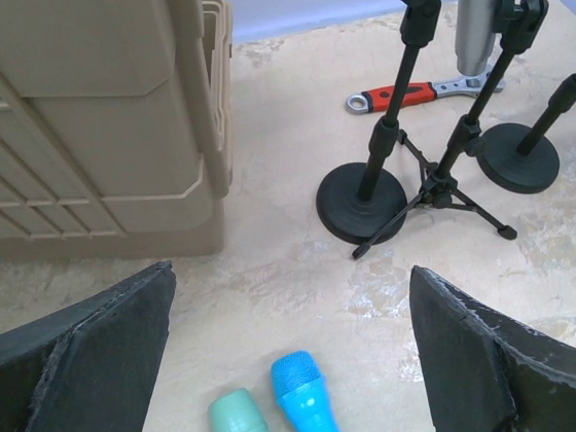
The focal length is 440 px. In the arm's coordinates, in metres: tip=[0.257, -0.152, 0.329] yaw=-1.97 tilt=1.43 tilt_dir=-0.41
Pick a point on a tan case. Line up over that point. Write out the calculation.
Tan case: at (54, 55)
Where the gripper would land: (282, 411)
Gap right in the image ≈ -0.080 m
Gap up in the image ≈ 0.056 m
Image right, in the arm's axes = (cos(yaw), sin(yaw)) = (cos(-1.97), sin(-1.97)) = (-0.389, -0.921)
Image up, in the arm's axes = (-sin(yaw), cos(yaw)) = (0.921, -0.389)
Move = gap right × image right + gap up × image up = -0.080 × (-0.389, -0.921) + 0.056 × (0.921, -0.389) = (0.083, 0.052) m
Target = tip + move = (0.257, -0.152) + (0.083, 0.052) = (0.340, -0.100) m
Length of the move = √(0.083² + 0.052²) = 0.098 m
Already lined up (within 0.02 m)? 0.098 ≥ 0.02, so no
